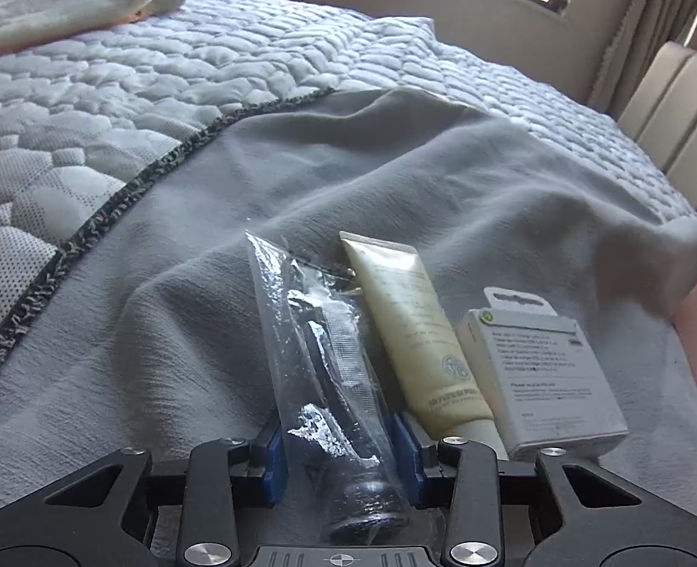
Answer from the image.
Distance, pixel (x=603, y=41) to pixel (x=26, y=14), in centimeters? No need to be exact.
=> In the real scene, pixel (x=603, y=41) and pixel (x=26, y=14) are separated by 208 centimeters, point to point.
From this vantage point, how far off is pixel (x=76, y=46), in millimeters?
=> The camera is separated from pixel (x=76, y=46) by 458 millimeters.
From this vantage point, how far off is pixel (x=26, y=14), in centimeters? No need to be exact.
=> The distance from the camera to pixel (x=26, y=14) is 45 centimeters.
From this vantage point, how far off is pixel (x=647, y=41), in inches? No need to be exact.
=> Pixel (x=647, y=41) appears at a camera distance of 54 inches.
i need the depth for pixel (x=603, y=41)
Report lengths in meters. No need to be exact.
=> From the lens, pixel (x=603, y=41) is about 1.58 meters away.
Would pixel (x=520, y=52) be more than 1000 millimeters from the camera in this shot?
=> yes
